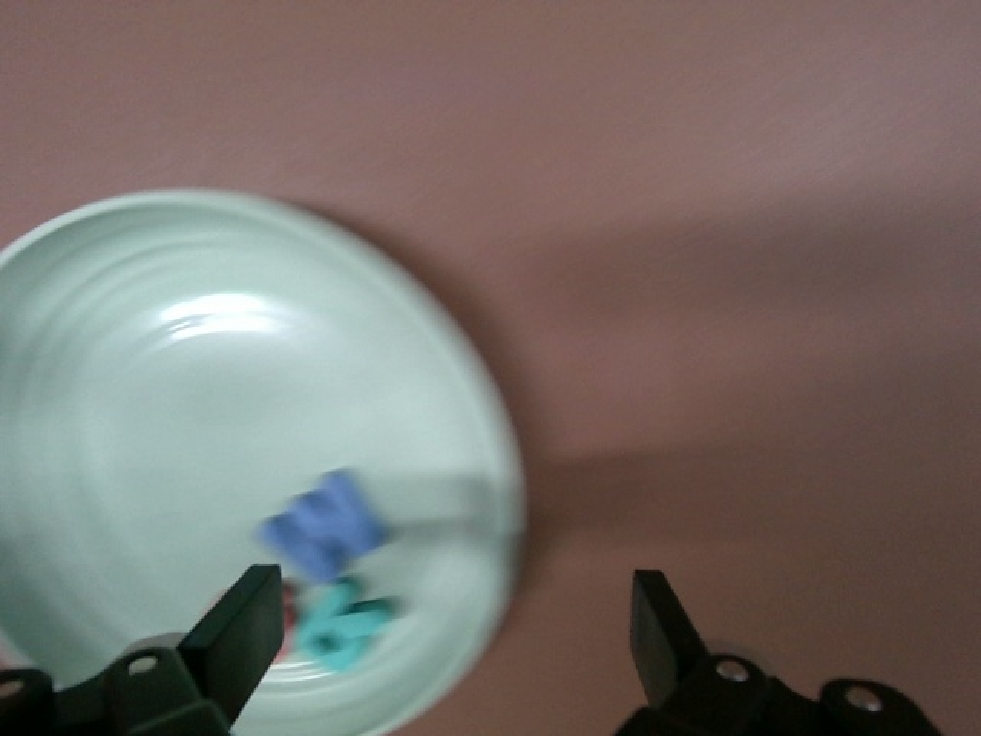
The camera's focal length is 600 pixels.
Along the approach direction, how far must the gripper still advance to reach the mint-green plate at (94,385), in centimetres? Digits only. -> 5.3
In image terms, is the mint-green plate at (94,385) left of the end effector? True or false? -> True.
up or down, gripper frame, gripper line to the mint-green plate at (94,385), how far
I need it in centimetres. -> 5.4 up
